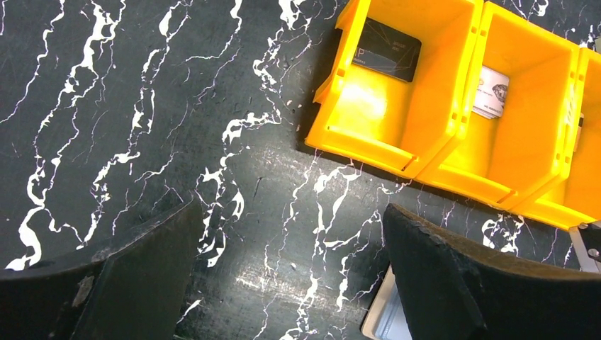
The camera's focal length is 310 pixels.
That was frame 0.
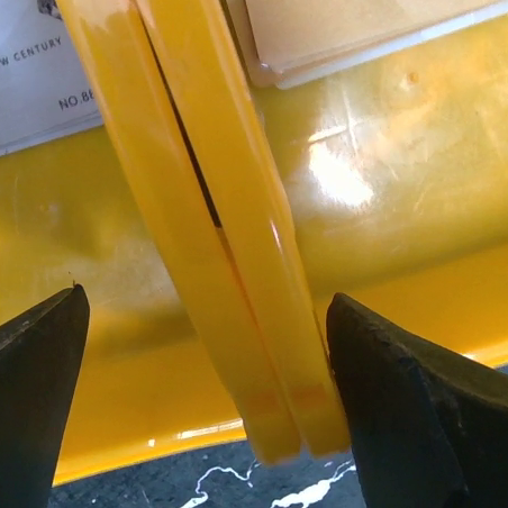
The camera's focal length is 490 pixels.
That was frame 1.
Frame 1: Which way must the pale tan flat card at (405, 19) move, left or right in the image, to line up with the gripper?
left
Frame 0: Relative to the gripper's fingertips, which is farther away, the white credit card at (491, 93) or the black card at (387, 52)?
white credit card
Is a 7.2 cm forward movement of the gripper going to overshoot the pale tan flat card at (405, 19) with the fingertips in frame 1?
Yes
